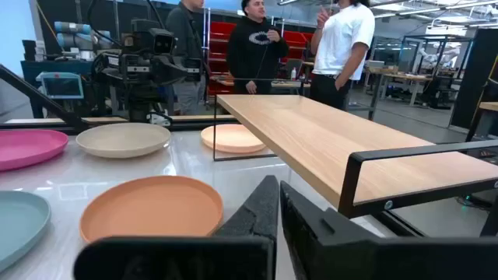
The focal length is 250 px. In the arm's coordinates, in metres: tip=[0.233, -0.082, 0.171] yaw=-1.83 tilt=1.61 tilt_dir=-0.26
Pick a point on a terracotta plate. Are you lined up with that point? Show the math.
Terracotta plate: pixel (161, 205)
Spot straight below the gripper: below the image
Gap right in the image ≈ -0.132 m
Gap up in the image ≈ 0.228 m
Image right, in the arm's axes = (cos(yaw), sin(yaw)) = (cos(-1.83), sin(-1.83)) = (-0.256, -0.967)
Image up, in the arm's axes = (-sin(yaw), cos(yaw)) = (0.967, -0.256)
Move = gap right × image right + gap up × image up = -0.132 × (-0.256, -0.967) + 0.228 × (0.967, -0.256) = (0.254, 0.069) m
Target = tip + move = (0.233, -0.082) + (0.254, 0.069) = (0.487, -0.013) m
Length of the move = √(0.254² + 0.069²) = 0.263 m
Lined up (within 0.02 m)? 0.263 ≥ 0.02, so no
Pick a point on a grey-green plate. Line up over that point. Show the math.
Grey-green plate: pixel (25, 208)
Spot straight below the gripper: below the image
Gap right in the image ≈ -0.310 m
Gap up in the image ≈ 0.200 m
Image right, in the arm's axes = (cos(yaw), sin(yaw)) = (cos(-1.83), sin(-1.83)) = (-0.256, -0.967)
Image up, in the arm's axes = (-sin(yaw), cos(yaw)) = (0.967, -0.256)
Move = gap right × image right + gap up × image up = -0.310 × (-0.256, -0.967) + 0.200 × (0.967, -0.256) = (0.273, 0.249) m
Target = tip + move = (0.233, -0.082) + (0.273, 0.249) = (0.506, 0.167) m
Length of the move = √(0.273² + 0.249²) = 0.369 m
Lined up before the move (within 0.02 m)? 0.369 ≥ 0.02, so no
